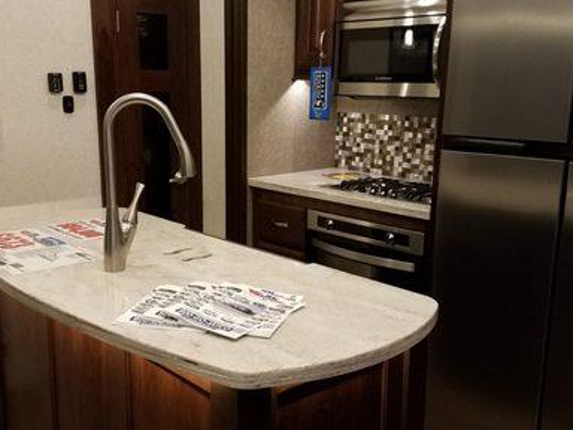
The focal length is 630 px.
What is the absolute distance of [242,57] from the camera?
142 inches

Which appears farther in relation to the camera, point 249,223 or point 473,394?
point 249,223

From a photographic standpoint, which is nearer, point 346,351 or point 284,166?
point 346,351

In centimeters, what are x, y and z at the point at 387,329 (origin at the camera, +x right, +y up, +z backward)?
(24, -27, -148)

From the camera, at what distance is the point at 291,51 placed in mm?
3823

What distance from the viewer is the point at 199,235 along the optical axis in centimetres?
237

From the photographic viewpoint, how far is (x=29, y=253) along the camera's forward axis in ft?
6.95

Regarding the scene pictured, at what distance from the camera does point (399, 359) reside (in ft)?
5.33

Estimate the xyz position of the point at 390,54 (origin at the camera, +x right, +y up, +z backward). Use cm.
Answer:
(52, 81, -320)

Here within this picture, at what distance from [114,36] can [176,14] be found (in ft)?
1.49

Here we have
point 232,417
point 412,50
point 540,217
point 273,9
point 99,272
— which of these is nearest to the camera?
point 232,417

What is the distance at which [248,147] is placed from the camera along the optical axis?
3.71m

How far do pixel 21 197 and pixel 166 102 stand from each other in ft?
3.31

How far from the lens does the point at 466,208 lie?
255 centimetres

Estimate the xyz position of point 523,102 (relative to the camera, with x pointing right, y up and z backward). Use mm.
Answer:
(870, 415, -2336)

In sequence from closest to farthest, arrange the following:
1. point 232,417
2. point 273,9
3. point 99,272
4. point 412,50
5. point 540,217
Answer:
point 232,417 < point 99,272 < point 540,217 < point 412,50 < point 273,9

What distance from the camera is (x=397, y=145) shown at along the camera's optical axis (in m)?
3.71

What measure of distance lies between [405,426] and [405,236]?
130cm

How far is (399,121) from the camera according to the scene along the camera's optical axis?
3.68m

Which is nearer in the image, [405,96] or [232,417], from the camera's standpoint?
[232,417]

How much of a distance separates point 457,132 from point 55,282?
1.64 m

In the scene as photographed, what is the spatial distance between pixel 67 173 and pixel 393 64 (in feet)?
5.92

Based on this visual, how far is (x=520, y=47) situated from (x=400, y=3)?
37.6 inches
